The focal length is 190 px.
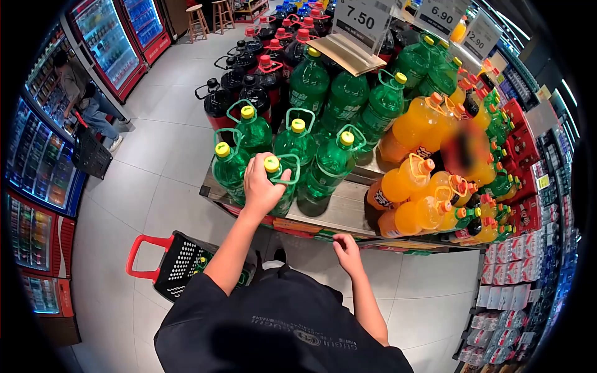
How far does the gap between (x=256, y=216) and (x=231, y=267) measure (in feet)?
0.427

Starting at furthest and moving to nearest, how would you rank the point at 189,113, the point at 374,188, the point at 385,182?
the point at 189,113, the point at 374,188, the point at 385,182

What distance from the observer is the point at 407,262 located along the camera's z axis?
4.785 feet

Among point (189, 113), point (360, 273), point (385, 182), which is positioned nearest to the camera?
point (360, 273)

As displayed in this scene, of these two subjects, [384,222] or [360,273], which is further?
[384,222]

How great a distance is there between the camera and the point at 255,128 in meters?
0.480

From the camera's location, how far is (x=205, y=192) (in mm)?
649

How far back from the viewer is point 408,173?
1.514 feet

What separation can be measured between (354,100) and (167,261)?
1.062 m

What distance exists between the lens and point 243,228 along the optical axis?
0.363m

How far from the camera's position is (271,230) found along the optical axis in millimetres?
1408

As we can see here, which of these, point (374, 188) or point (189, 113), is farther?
point (189, 113)

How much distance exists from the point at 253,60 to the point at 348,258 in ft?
2.378

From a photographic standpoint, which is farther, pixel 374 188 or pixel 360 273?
pixel 374 188

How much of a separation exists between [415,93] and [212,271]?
0.781 m

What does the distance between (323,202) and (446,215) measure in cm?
45.4

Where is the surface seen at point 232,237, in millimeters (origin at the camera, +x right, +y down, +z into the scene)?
(-133, 111, 364)

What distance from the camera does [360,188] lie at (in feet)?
2.358

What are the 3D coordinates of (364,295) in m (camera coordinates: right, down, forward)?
(0.176, 0.298, 0.419)

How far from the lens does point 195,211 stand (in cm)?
142.9

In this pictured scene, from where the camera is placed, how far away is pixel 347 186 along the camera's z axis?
2.350 ft

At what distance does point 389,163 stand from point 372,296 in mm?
465

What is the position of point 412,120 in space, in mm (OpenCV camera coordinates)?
(320, -176, 439)
